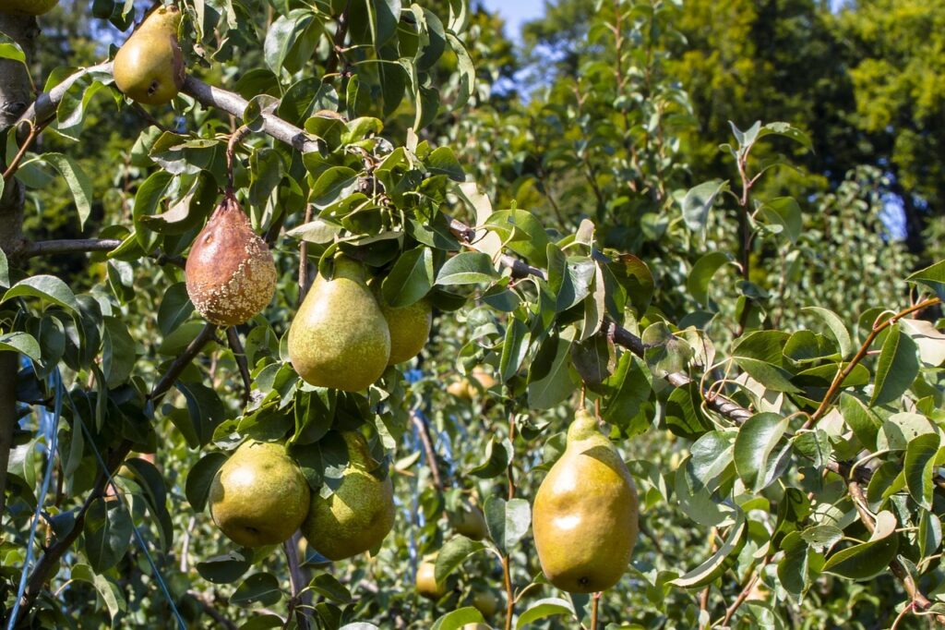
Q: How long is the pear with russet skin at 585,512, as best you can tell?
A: about 119 millimeters
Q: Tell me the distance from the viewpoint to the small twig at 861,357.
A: about 961 millimeters
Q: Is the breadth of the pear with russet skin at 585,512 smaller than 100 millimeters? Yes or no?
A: yes
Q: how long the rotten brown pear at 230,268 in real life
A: about 91 millimeters
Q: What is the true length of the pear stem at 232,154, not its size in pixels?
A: about 51 millimeters
